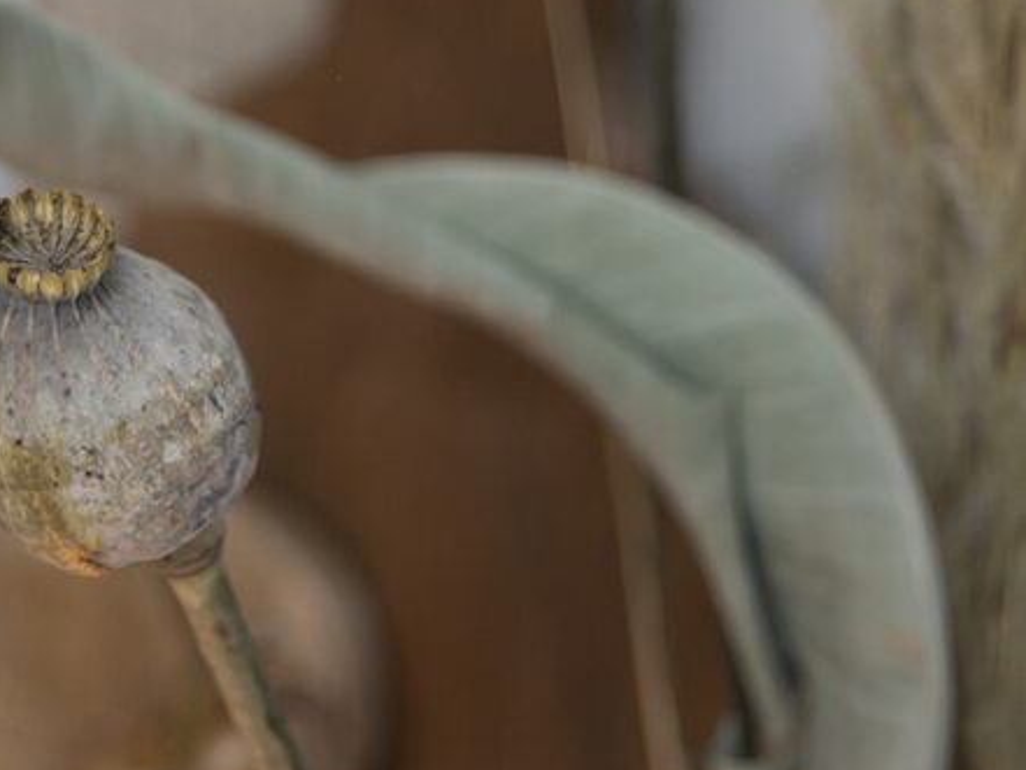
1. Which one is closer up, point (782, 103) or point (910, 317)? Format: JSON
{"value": "point (910, 317)"}
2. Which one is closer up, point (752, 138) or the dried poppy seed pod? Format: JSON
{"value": "dried poppy seed pod"}
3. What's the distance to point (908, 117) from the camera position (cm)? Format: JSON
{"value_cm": 51.6}
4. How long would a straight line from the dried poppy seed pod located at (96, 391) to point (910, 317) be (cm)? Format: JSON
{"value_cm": 20.5}
